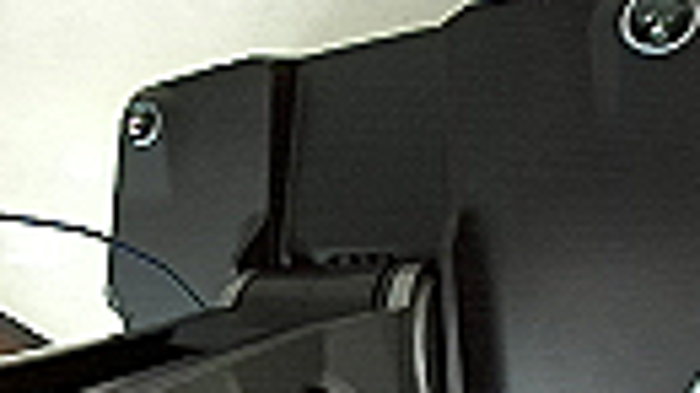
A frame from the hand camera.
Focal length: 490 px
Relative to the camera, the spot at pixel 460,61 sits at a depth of 43.3 centimetres.
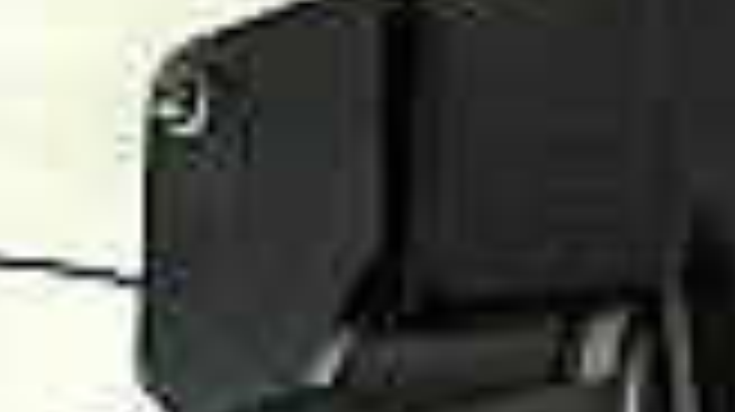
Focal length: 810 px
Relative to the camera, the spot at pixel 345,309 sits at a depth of 52.6 centimetres.
